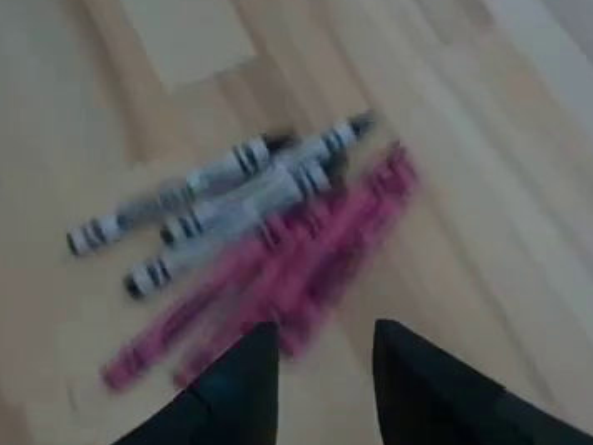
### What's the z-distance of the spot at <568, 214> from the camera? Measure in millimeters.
201 mm, roughly.

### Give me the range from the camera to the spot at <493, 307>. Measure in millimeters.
187 mm, roughly.

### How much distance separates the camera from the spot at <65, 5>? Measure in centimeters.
Approximately 23.4 cm.

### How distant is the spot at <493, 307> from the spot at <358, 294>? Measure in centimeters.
About 4.6 cm apart.

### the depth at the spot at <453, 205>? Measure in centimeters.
Maybe 20.1 cm.

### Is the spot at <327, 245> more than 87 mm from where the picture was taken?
yes

